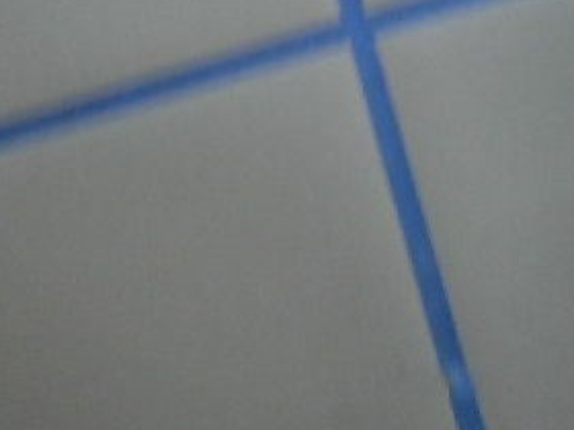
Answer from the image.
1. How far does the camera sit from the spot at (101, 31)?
I'd estimate 362 mm.
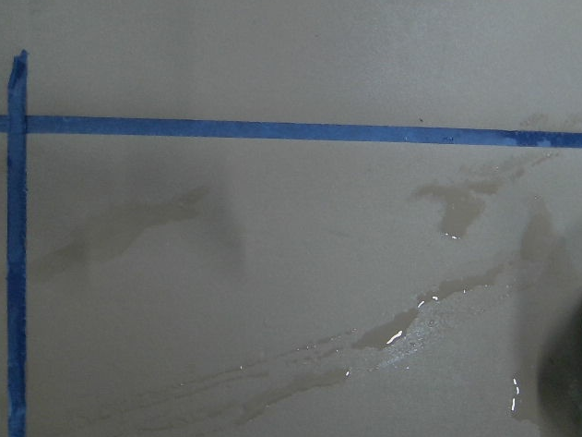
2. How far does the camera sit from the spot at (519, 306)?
I'd estimate 281 mm.
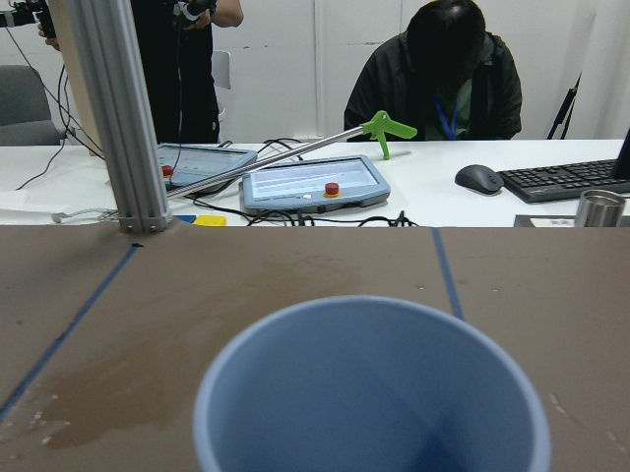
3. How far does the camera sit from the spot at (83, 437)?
I'd estimate 354 mm.
